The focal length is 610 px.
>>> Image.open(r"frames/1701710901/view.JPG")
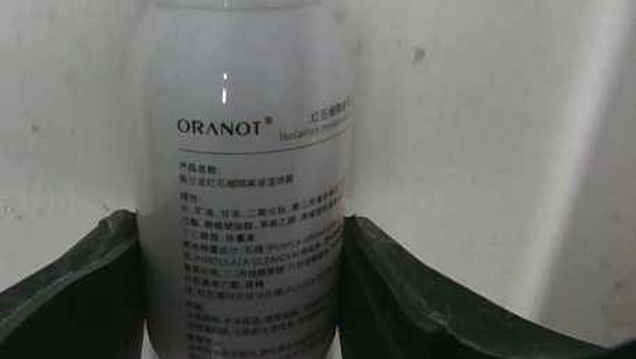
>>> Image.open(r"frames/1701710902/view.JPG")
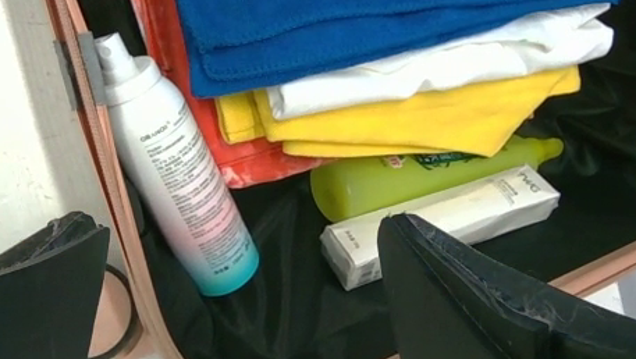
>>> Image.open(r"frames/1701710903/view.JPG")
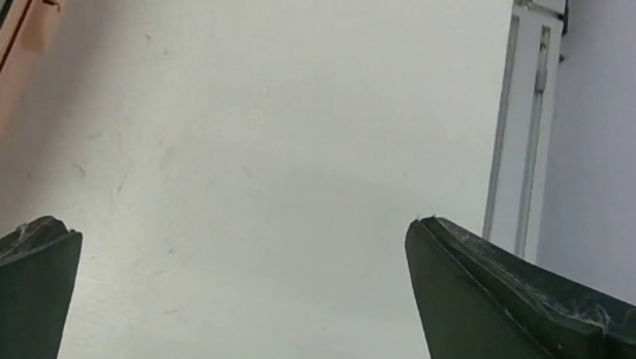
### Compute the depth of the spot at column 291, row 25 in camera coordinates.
Approx. 46.0 centimetres.

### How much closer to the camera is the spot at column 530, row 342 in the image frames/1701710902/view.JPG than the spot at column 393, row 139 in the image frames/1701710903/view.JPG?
38.4 centimetres.

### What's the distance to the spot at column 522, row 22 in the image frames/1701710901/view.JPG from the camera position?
Approx. 14.7 centimetres.

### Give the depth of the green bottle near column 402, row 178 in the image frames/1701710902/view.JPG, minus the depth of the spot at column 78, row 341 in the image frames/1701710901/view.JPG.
31.6 centimetres.

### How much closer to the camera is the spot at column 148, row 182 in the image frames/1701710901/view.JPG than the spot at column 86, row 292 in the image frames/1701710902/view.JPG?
2.7 centimetres.

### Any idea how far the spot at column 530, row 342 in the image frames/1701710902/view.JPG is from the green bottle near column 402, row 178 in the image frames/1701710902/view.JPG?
Approx. 32.6 centimetres.

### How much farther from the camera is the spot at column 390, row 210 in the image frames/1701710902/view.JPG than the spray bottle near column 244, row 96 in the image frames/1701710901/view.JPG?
29.6 centimetres.

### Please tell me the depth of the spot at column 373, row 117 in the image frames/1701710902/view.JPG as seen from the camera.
Approx. 35.2 centimetres.

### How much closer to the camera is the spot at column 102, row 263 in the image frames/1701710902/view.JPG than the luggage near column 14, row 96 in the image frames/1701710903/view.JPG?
16.0 centimetres.

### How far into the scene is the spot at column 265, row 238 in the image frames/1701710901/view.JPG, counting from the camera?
Approx. 10.5 centimetres.

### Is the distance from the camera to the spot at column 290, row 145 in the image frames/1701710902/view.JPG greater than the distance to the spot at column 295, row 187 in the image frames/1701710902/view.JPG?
Nope.

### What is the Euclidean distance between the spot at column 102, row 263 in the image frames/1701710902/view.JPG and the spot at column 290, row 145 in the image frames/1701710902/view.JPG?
Approx. 18.7 centimetres.

